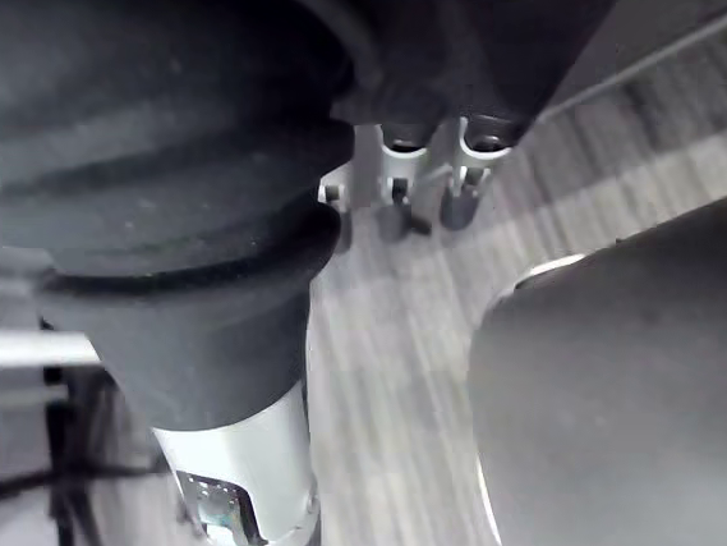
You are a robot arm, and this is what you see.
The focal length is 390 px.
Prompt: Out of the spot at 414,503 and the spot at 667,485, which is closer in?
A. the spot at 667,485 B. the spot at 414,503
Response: A

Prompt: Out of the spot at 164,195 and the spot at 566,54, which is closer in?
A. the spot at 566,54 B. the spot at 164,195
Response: B

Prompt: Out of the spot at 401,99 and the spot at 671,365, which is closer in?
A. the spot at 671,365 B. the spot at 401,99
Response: B

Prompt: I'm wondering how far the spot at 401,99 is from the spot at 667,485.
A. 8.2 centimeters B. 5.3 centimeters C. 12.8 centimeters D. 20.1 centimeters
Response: C

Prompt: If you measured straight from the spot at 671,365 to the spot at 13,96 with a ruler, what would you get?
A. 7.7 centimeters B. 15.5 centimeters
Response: B

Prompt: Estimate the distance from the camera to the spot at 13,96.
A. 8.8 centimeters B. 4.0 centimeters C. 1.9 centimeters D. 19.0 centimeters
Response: B

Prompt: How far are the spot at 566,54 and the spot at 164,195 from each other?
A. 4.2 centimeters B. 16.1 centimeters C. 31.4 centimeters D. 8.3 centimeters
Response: D

